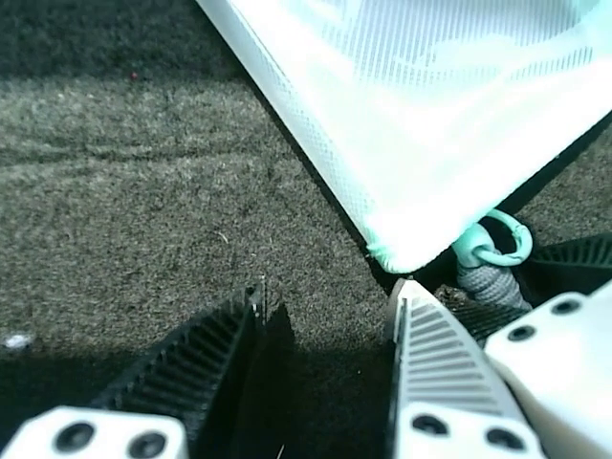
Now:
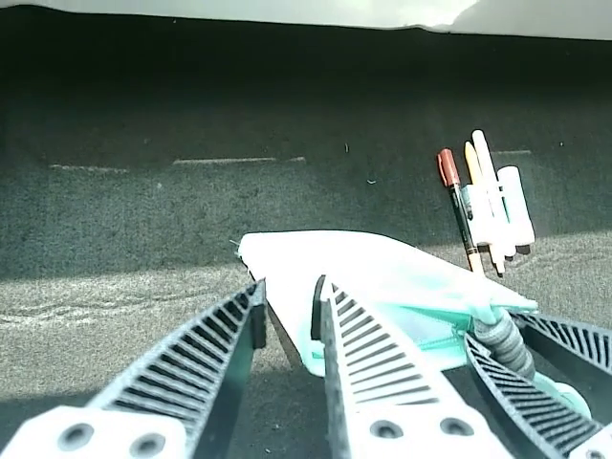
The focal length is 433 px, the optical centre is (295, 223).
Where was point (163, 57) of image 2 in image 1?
out of view
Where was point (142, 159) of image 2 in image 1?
out of view
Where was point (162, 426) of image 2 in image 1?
on the gripper
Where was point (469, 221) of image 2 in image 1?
out of view
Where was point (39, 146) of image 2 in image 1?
out of view
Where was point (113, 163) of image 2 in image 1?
out of view
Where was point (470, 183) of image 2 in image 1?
out of view
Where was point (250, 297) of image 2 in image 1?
moved
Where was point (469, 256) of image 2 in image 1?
out of view
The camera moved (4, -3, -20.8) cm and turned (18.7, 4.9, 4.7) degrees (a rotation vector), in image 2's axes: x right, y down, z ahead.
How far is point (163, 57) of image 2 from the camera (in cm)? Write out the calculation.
In image 1: out of view, so can't triangulate
Depth: about 39.7 cm
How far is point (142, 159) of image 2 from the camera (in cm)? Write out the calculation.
In image 1: out of view, so can't triangulate
Depth: about 36.6 cm
